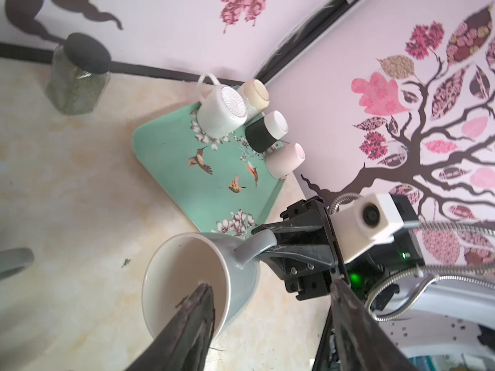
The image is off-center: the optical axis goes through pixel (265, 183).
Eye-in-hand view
**Question:** If the gripper had to move its fingertip point to the white mug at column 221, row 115, what x, y, z displacement in cm along the camera axes (x right, y down, z forward) would that be?
**Answer:** (-9.9, -17.2, 34.1)

**Question:** the fingertips are the origin. camera axes are x right, y down, z forward. where is the spice jar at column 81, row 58, in cm?
**Answer:** (-21.4, -17.7, 14.2)

